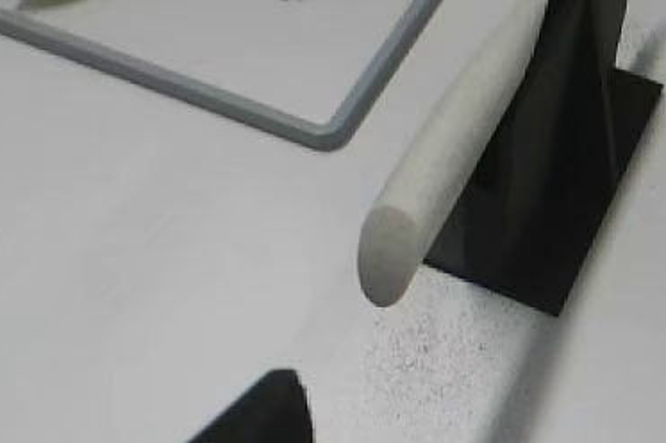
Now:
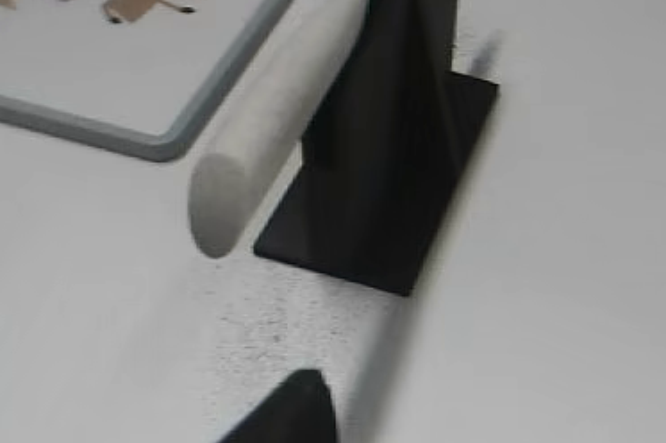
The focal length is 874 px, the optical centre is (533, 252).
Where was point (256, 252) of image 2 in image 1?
hidden
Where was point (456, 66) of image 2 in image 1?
[619, 61]
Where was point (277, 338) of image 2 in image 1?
[426, 349]
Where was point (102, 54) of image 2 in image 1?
[269, 32]
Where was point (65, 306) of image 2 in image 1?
[225, 297]
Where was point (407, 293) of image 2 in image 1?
[557, 313]
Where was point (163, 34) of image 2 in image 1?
[328, 13]
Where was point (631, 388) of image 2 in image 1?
out of view
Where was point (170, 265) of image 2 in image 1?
[325, 261]
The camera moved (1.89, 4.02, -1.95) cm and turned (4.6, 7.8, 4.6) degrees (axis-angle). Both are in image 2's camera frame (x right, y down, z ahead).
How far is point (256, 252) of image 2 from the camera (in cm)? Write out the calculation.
Same point in image 1: hidden, so can't triangulate
Estimated depth ≈ 41.4 cm
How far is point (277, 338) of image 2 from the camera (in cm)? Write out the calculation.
Same point in image 1: (426, 349)
Lens distortion: small
Corrected for the turn = (426, 349) rotated by (-4.6, -7.8, -4.6) degrees = (312, 438)
Shift in y = 438 − 338 = 100 px
Pixels from centre = 438 − 252 = 186 px
Depth = (focal length × move down − pixels from centre × move ahead) ÷ shift = (874 × 4.02 − 186 × (-1.95)) ÷ 100 = (3513.48 − (-362.7)) ÷ 100 = 3876.18 ÷ 100 = 38.8 cm
